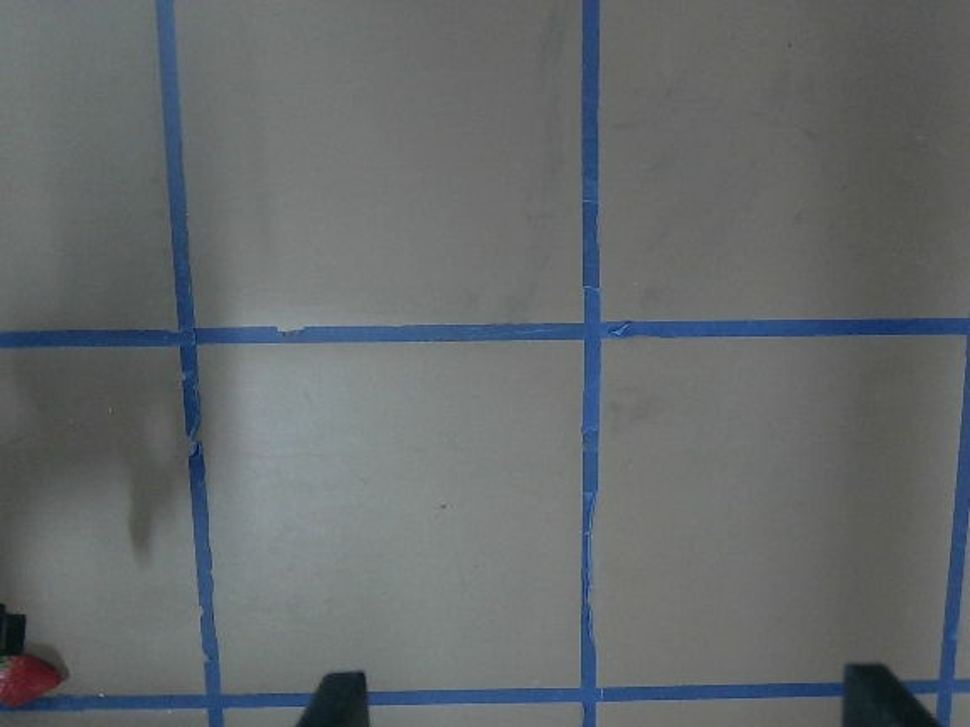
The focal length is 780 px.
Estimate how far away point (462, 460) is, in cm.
48.5
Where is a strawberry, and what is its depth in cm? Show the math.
Position in the image: (27, 677)
Edge pixels: (30, 657), (30, 700)
Size in the image = 700 − 657 = 43 px
Actual size ≈ 2.6 cm
Depth = focal length × actual size ÷ size in the image = 780 × 2.6 ÷ 43 = 47.2 cm
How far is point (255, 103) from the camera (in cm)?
44.7
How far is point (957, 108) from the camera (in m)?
0.457
